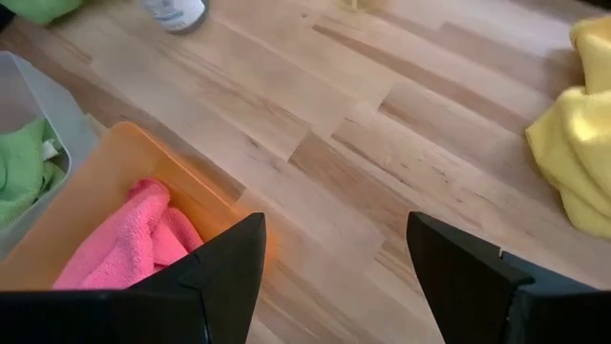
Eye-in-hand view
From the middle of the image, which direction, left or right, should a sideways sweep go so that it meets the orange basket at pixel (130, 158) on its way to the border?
left
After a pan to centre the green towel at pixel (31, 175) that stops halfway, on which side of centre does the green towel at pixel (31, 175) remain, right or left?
left
